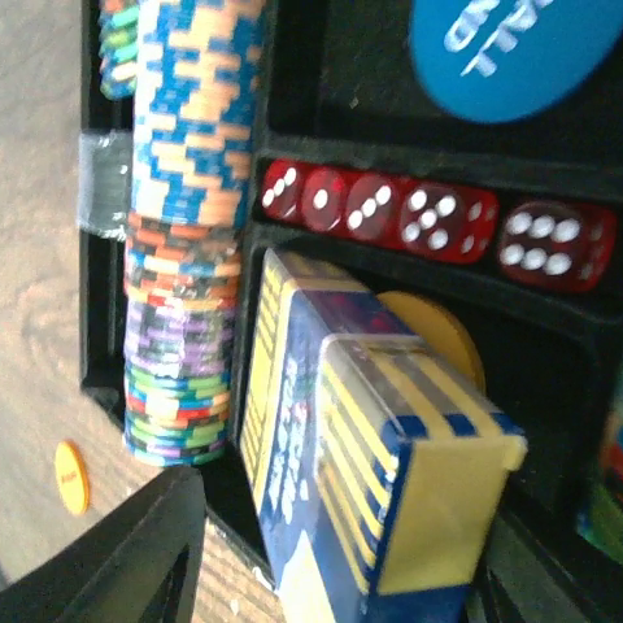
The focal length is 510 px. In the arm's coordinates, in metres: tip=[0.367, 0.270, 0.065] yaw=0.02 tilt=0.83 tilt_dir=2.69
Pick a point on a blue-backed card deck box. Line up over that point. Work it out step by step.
Blue-backed card deck box: at (379, 460)
Where the gripper would land: (329, 494)
Error right in the image ≈ 0.020 m
Error up in the image ≈ 0.016 m
Image right, in the arm's axes = (cos(yaw), sin(yaw)) = (cos(0.02), sin(0.02)) = (1.000, 0.020)
Image up, in the arm's axes = (-sin(yaw), cos(yaw)) = (-0.020, 1.000)
Move = error right × image right + error up × image up = 0.020 × (1.000, 0.020) + 0.016 × (-0.020, 1.000) = (0.020, 0.016) m
Target = tip + move = (0.367, 0.270) + (0.020, 0.016) = (0.387, 0.286) m
Length of the move = √(0.020² + 0.016²) = 0.026 m
Lined up already (within 0.02 m)? 0.026 ≥ 0.02, so no
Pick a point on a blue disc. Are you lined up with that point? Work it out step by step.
Blue disc: at (495, 61)
Where the gripper would land: (329, 494)
Error right in the image ≈ 0.012 m
Error up in the image ≈ 0.086 m
Image right, in the arm's axes = (cos(yaw), sin(yaw)) = (cos(0.02), sin(0.02)) = (1.000, 0.020)
Image up, in the arm's axes = (-sin(yaw), cos(yaw)) = (-0.020, 1.000)
Move = error right × image right + error up × image up = 0.012 × (1.000, 0.020) + 0.086 × (-0.020, 1.000) = (0.010, 0.086) m
Target = tip + move = (0.367, 0.270) + (0.010, 0.086) = (0.377, 0.356) m
Length of the move = √(0.010² + 0.086²) = 0.087 m
Lined up (within 0.02 m)? 0.087 ≥ 0.02, so no
